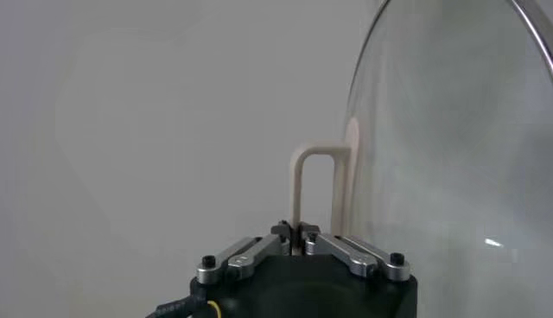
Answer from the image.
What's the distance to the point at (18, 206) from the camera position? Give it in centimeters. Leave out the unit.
58.9

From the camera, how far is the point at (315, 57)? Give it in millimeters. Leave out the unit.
518

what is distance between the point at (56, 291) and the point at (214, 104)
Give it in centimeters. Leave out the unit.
55.2

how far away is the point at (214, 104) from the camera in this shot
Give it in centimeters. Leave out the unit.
54.4

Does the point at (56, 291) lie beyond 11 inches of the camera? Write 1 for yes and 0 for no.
1

